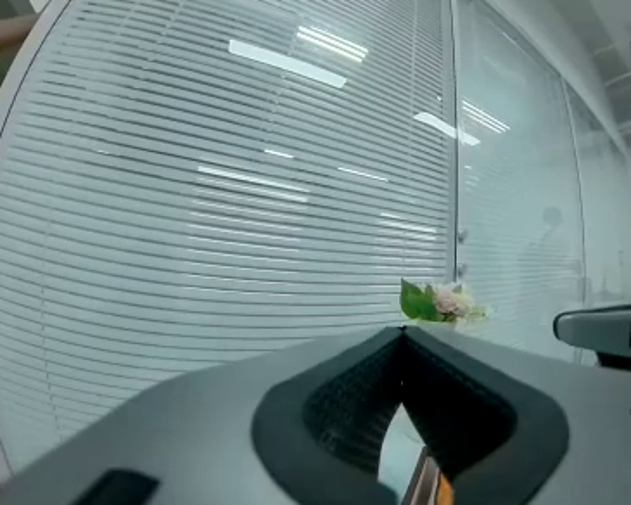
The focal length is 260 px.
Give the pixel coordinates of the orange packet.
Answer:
[439,492]

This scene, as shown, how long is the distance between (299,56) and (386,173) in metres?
0.362

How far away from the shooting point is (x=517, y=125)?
0.764 metres

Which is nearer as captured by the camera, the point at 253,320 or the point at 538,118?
the point at 253,320

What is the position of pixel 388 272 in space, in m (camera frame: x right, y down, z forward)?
(0.167, 0.050, 0.604)

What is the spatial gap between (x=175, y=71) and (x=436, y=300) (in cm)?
67.1

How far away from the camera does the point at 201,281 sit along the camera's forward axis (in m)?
0.501

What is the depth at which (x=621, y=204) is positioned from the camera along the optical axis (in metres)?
1.354

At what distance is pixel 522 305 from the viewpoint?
74.8 cm

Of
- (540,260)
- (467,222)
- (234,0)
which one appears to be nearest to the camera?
(234,0)

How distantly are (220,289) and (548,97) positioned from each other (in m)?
1.744

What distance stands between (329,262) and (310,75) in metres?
0.438

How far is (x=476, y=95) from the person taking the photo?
685mm

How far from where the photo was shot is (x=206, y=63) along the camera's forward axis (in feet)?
1.576

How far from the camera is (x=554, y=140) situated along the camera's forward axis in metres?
0.870

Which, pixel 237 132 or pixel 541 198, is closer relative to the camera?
pixel 237 132

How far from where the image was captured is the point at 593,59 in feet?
4.203

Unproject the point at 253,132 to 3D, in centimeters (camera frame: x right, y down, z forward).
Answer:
(-13.8, -24.0, 51.8)
